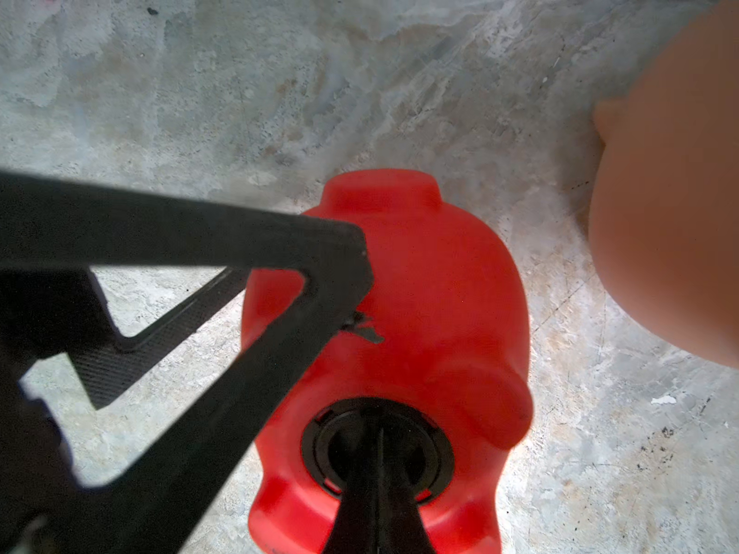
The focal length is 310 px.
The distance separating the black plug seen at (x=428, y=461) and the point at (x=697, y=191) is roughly 9.8 cm.
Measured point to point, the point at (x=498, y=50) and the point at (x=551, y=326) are 13.6 cm apart.
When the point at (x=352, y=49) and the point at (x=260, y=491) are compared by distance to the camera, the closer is the point at (x=260, y=491).
